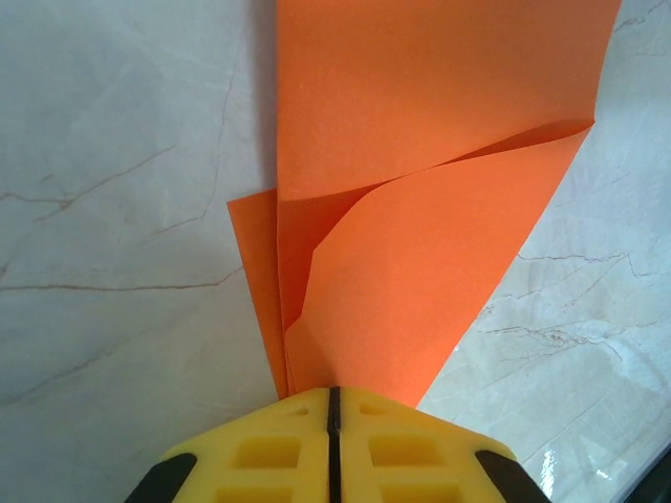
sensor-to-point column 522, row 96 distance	10.1 cm
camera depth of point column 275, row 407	7.8 cm
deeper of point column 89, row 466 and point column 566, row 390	Point column 566, row 390
